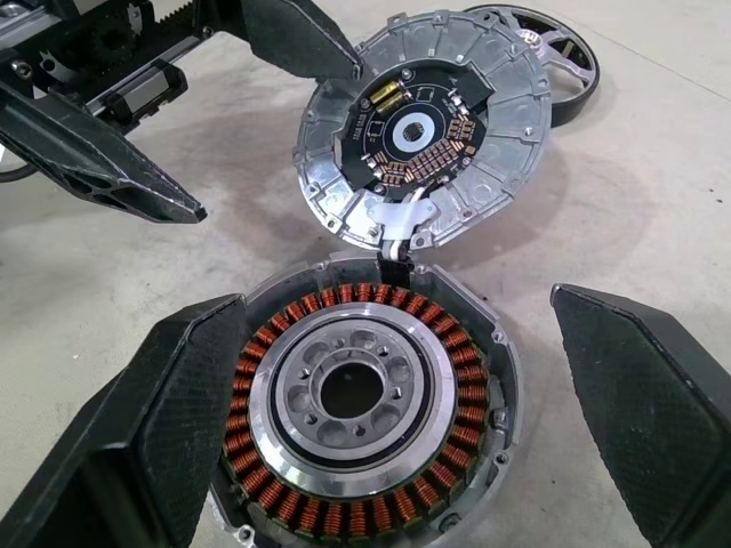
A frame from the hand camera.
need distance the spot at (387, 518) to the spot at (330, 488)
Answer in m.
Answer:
approx 0.016 m
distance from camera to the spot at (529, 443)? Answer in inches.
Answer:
Maybe 5.3 in.
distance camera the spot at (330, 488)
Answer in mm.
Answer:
111 mm or so.
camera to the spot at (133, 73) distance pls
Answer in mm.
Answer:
It's roughly 151 mm from the lens.
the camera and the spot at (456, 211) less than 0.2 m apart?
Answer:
Yes
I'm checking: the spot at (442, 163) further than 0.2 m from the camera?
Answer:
No
